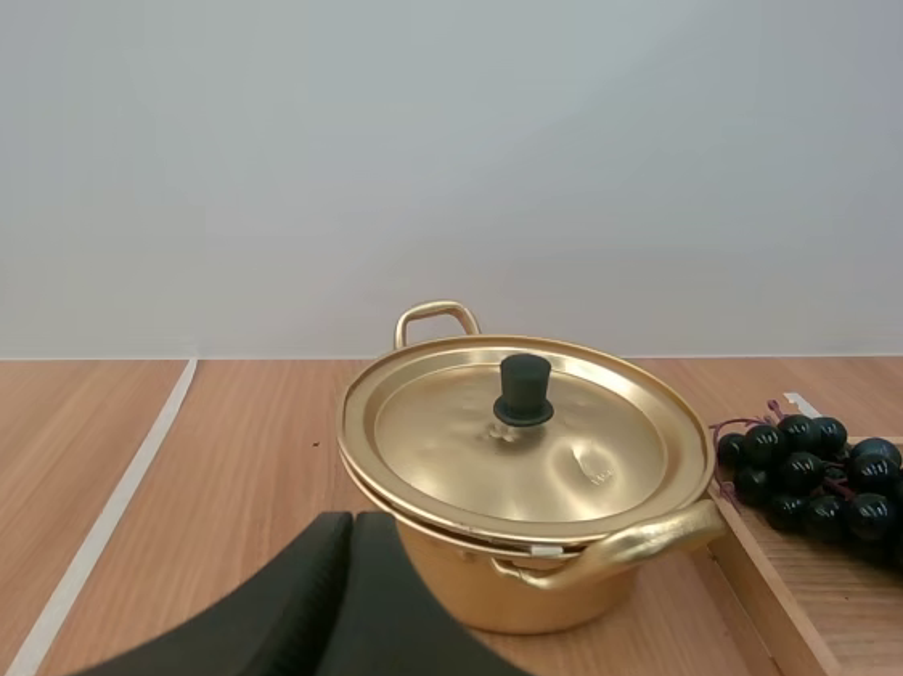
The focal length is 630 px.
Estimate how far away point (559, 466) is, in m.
0.258
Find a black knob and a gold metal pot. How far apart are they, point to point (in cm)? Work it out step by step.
Black knob: at (524, 405), depth ≈ 27.7 cm
Gold metal pot: at (537, 466), depth ≈ 25.8 cm
Offset across the image ≈ 2.5 cm
Depth offset = 27.7 - 25.8 = 1.9 cm
Straight-line distance = sqrt(offset across the image^2 + depth offset^2) = sqrt(2.5^2 + 1.9^2) = 3.1 cm
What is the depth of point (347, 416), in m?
0.290
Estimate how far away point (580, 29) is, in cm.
38.4
